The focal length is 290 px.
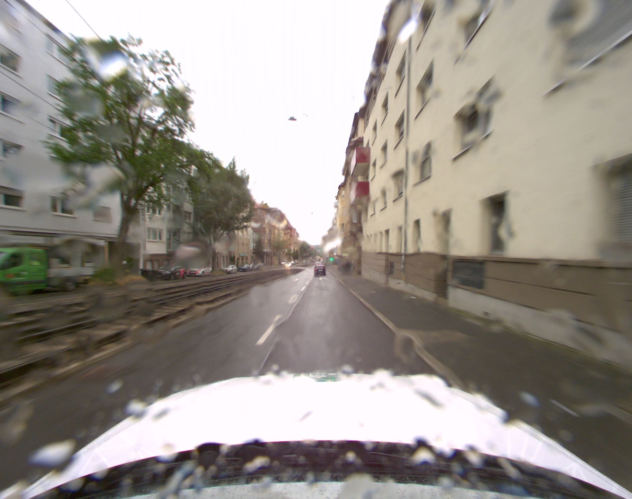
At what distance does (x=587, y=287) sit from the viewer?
173 inches

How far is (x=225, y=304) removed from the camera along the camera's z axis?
36.0 feet

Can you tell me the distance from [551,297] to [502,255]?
185cm

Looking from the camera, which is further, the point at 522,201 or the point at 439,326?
the point at 439,326

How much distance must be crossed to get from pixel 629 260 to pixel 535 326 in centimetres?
187

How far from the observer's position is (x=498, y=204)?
7.68m

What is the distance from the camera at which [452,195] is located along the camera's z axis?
30.0ft

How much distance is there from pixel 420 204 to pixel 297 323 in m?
7.54

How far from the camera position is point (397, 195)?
16891 millimetres

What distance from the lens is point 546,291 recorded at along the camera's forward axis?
520 cm

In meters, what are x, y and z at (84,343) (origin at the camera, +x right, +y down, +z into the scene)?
(-4.74, 1.90, 5.88)

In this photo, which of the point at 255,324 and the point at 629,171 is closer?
the point at 629,171

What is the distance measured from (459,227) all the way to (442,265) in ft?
6.75

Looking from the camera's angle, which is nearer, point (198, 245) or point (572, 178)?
point (572, 178)

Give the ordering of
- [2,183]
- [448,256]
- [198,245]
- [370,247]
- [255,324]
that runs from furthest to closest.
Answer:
[198,245] > [370,247] > [2,183] > [448,256] > [255,324]

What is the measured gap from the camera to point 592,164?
14.5 feet

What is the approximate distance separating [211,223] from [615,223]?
124 ft

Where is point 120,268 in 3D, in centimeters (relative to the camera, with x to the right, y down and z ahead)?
(-1423, 141, 2115)

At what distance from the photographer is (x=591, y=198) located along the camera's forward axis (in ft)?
14.7

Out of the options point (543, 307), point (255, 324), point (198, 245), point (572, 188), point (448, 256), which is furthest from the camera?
point (198, 245)

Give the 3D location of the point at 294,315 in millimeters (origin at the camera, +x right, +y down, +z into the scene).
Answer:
(-659, 1976, 8758)

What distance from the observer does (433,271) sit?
34.3 feet

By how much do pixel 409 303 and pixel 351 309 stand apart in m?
2.21
